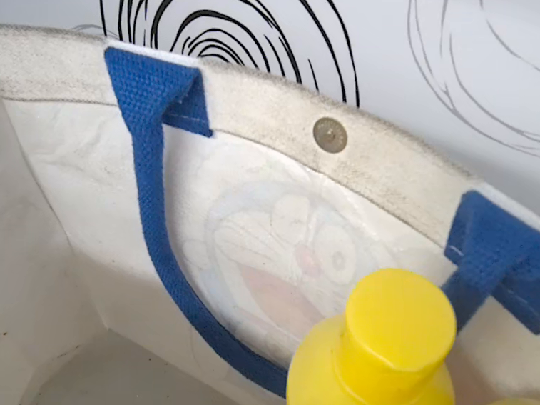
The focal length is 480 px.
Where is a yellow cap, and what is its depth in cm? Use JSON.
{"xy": [397, 340], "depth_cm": 11.7}
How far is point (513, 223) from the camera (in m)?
0.14
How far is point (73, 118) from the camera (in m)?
0.22
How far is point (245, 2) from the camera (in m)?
0.43
